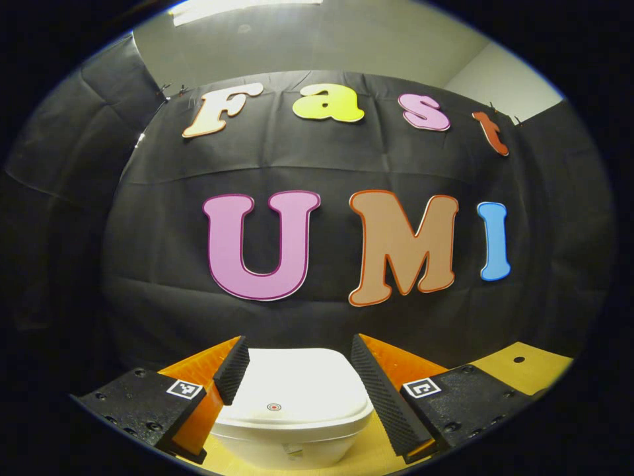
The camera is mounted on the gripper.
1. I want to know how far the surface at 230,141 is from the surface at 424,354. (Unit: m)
Straight line: 0.93 meters.
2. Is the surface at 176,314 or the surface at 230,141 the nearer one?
That would be the surface at 176,314.
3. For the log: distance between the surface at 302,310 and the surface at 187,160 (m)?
Straight line: 0.60 meters.
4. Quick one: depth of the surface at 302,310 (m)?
Roughly 0.47 meters from the viewpoint.
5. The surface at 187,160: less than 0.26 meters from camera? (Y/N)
N
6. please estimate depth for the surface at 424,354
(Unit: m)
Somewhere near 0.47 meters.
